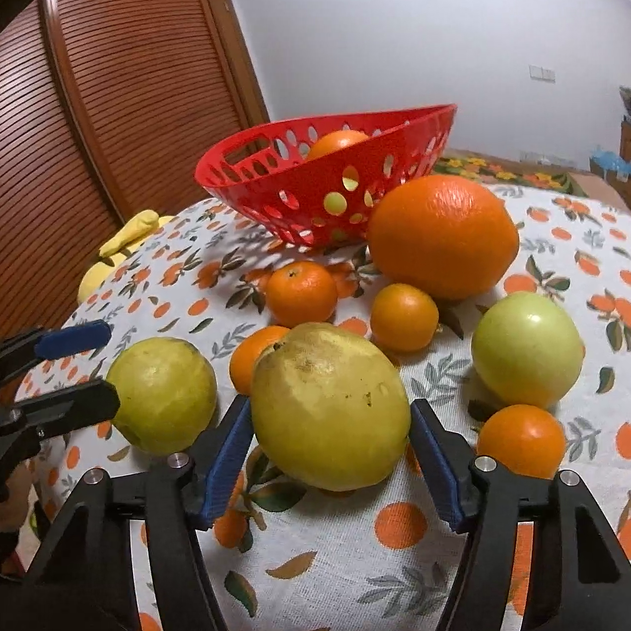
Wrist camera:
1. Leaving out the nearer of the pear-like yellow fruit at [329, 399] and the smaller mandarin at [403, 318] to the camera, is the smaller mandarin at [403, 318] the one left?
Yes
2. Which is nearer the right edge of the frame, the large orange at [439, 234] or the pear-like yellow fruit at [329, 399]?
The large orange
